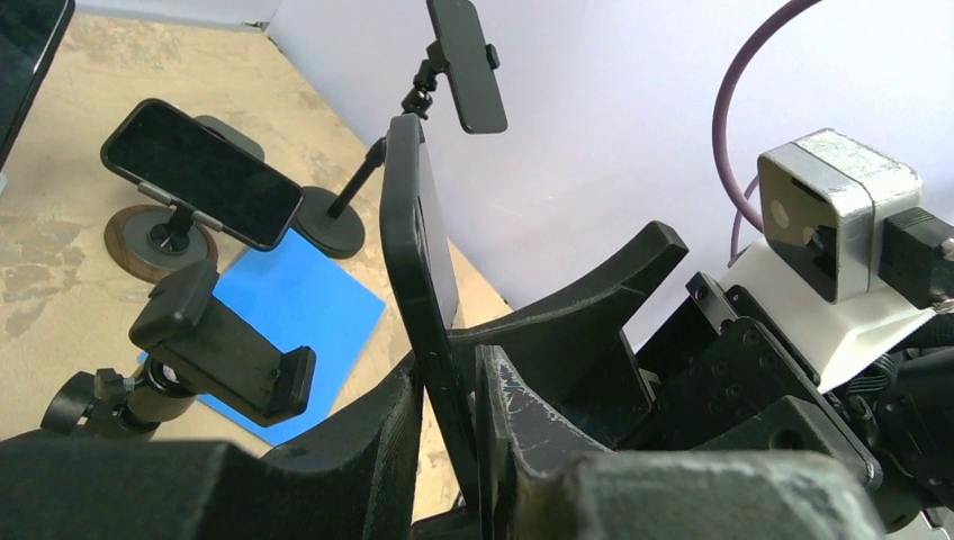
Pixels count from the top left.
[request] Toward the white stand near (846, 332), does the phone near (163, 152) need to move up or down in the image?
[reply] down
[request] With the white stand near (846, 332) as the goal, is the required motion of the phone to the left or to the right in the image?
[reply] right
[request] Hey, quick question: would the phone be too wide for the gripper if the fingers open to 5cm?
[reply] Yes.
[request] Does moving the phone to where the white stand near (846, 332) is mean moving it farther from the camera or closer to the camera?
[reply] closer
